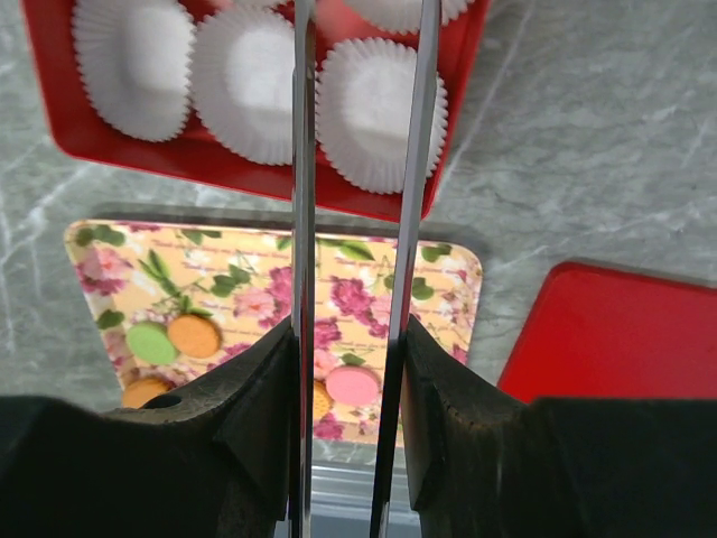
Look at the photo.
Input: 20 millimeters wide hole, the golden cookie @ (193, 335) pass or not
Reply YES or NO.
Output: NO.
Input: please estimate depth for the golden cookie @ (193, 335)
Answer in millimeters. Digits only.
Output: 355
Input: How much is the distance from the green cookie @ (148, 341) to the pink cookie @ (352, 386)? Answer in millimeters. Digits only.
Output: 175
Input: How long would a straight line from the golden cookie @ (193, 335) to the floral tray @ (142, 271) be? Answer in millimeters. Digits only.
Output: 63
